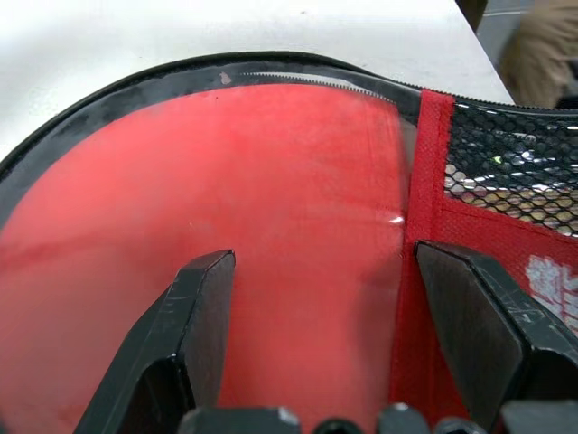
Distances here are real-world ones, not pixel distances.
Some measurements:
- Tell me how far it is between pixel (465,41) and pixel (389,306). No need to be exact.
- ~177 mm
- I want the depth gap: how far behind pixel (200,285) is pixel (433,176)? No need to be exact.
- ~43 mm
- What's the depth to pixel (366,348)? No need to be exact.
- ~98 mm
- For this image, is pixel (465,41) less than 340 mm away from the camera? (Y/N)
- Y
